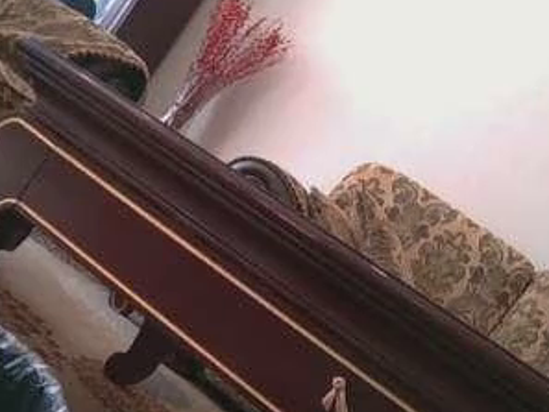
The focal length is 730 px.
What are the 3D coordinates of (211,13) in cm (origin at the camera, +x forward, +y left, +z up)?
(344.9, 29.9, 89.1)

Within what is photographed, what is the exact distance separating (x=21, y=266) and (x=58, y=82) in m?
1.18

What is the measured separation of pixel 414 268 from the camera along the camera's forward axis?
2540mm

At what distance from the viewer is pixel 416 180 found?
9.791 feet

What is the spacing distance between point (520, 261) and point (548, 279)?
10.9cm

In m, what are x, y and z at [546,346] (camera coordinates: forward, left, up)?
(2.401, -0.881, -0.462)

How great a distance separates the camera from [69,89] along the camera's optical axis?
3.180ft

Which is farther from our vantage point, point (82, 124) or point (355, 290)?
point (82, 124)

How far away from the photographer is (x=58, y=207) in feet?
3.14

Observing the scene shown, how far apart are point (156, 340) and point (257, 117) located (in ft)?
5.78

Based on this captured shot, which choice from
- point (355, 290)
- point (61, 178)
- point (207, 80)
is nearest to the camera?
point (355, 290)

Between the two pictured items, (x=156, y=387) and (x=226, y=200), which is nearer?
(x=226, y=200)

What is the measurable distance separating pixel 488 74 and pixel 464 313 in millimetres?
1062

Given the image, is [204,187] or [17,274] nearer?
[204,187]

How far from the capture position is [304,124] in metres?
3.18

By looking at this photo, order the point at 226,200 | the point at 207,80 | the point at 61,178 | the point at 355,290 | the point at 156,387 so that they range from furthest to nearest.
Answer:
the point at 207,80 → the point at 156,387 → the point at 61,178 → the point at 226,200 → the point at 355,290

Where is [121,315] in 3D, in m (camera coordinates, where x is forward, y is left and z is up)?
(2.266, 0.491, -0.349)

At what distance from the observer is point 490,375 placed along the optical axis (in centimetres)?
73.8

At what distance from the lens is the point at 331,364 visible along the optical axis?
0.81 m

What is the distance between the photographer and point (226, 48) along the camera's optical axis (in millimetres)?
3185

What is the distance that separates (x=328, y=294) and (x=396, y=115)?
7.708ft

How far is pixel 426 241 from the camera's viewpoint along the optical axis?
2.59 metres

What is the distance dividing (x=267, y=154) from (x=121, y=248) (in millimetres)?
2279
